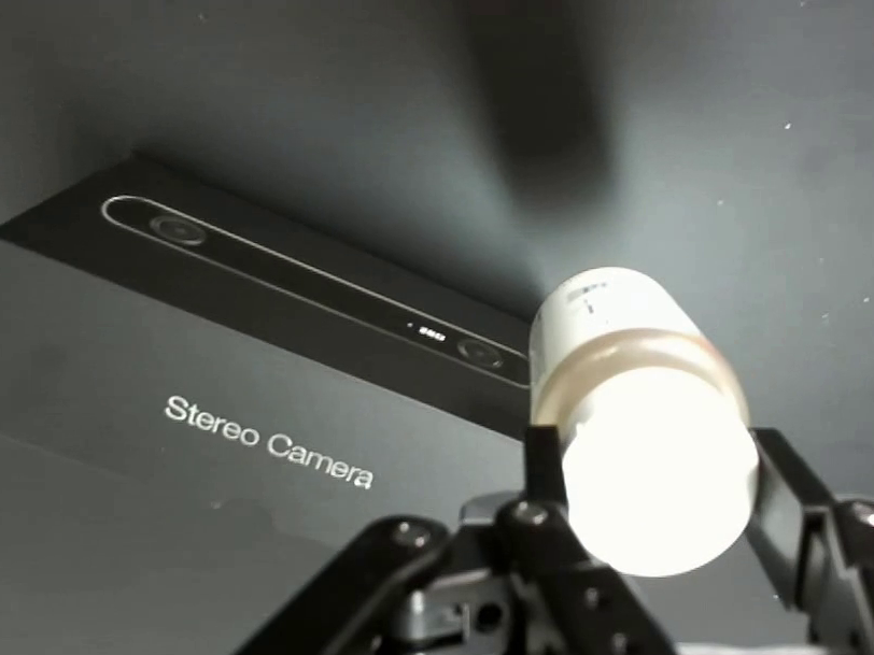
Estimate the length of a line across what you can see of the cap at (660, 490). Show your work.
True size ≈ 4.4 cm
Endpoints: (660, 368), (660, 575)
Size in the image = 575 − 368 = 207 px
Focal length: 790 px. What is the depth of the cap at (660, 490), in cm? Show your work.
Distance from the camera = focal length × true size ÷ size in the image = 790 × 4.4 ÷ 207 = 16.8 cm
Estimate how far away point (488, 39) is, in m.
0.301
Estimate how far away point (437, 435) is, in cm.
27.3
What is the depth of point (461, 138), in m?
0.320
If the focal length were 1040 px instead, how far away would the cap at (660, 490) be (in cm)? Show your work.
Distance from the camera = focal length × true size ÷ size in the image = 1040 × 4.4 ÷ 207 = 22.1 cm
